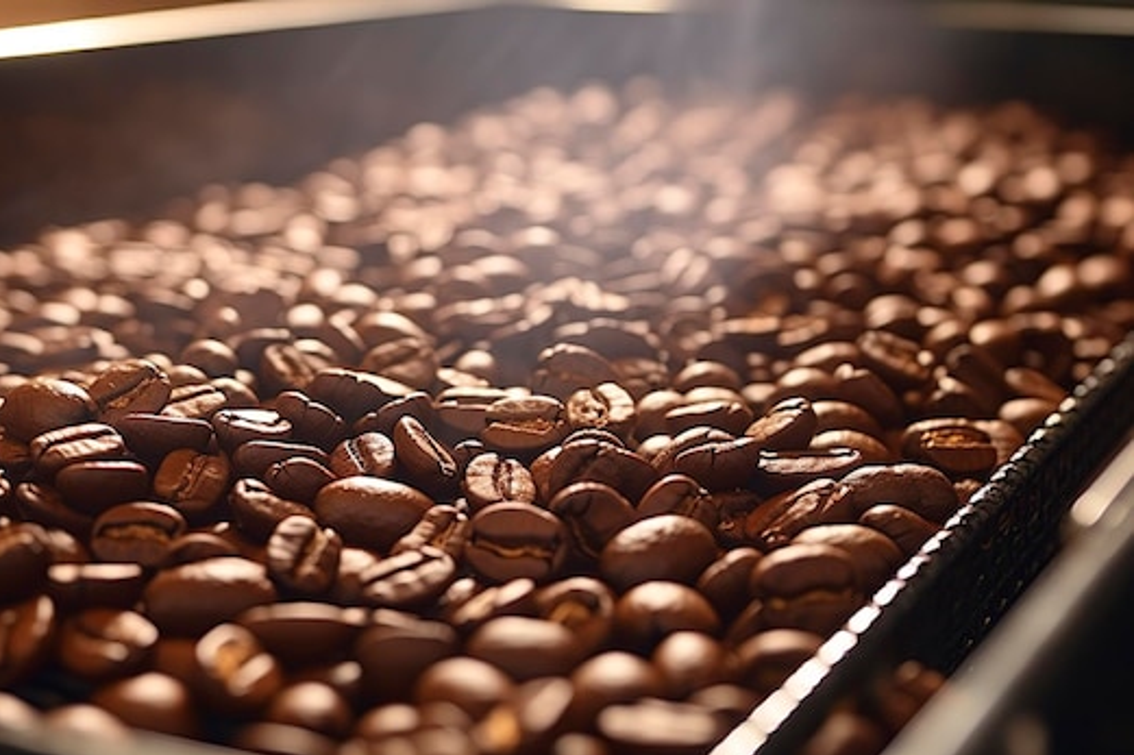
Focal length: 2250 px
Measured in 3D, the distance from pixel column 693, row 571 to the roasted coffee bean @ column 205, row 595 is 4.6 cm.
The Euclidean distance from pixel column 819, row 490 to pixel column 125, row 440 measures 7.0 cm.
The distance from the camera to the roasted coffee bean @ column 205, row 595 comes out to 20.2 cm.
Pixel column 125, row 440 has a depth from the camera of 22.9 cm.
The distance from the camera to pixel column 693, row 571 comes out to 21.2 cm.
